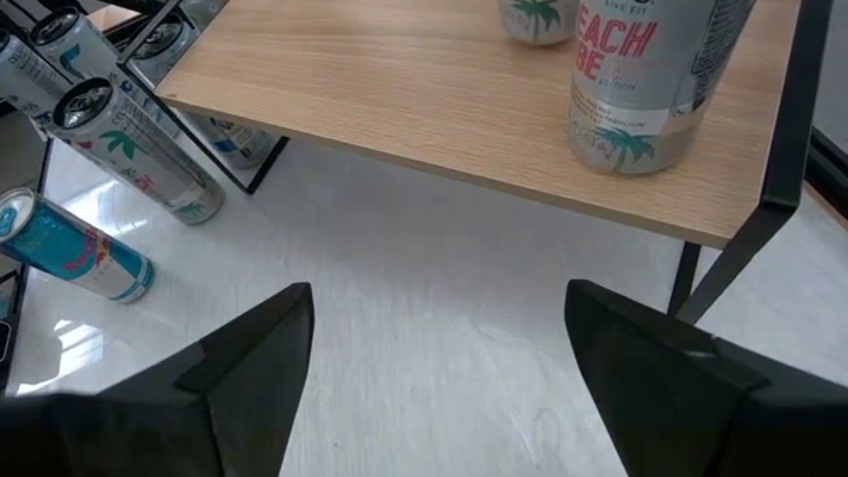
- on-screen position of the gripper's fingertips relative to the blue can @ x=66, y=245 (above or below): below
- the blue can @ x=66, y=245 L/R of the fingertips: left
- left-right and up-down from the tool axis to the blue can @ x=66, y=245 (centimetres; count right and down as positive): -28.3, 8.3
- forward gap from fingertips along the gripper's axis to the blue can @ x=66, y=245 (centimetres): 24.6
